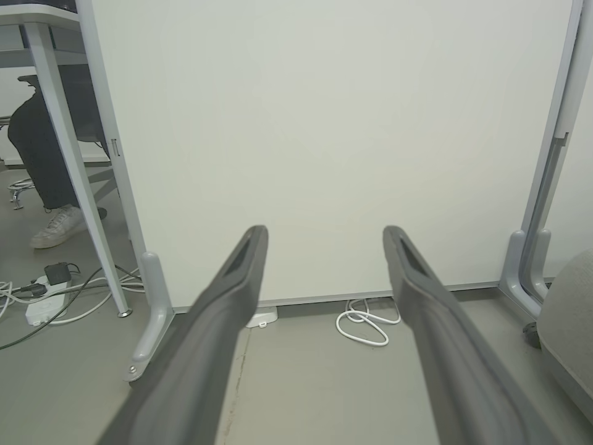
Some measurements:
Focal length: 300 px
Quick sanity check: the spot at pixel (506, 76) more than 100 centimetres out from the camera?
no
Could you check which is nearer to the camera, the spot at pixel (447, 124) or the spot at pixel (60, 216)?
Going with the spot at pixel (447, 124).
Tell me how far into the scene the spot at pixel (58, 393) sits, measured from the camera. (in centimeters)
It's about 71.8 centimetres away.
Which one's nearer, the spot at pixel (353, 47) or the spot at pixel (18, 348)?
The spot at pixel (353, 47) is closer.
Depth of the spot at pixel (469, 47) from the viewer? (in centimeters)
Somewhere near 57.3 centimetres.
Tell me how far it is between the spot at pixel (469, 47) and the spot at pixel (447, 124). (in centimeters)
Around 16.1 centimetres, point to point.
